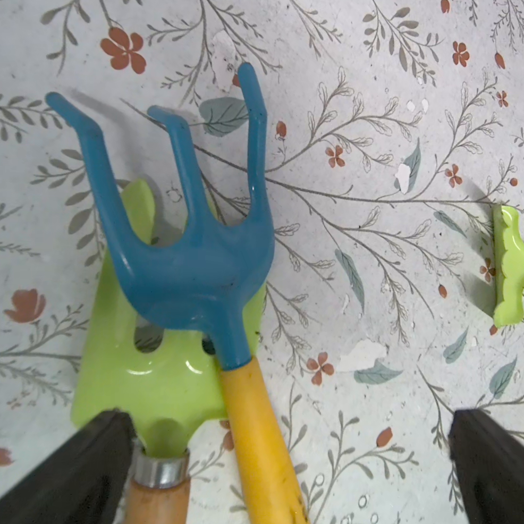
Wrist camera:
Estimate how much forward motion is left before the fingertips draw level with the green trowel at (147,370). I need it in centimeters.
3.5cm
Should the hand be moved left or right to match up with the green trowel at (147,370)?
Left
